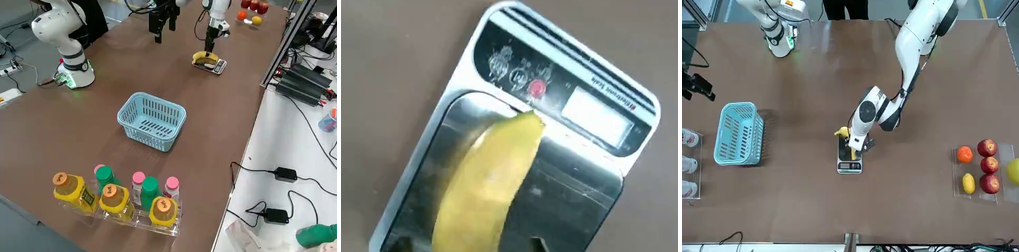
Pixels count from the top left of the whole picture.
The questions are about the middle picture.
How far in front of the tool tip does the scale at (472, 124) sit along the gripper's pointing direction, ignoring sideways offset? 1.0 inches.
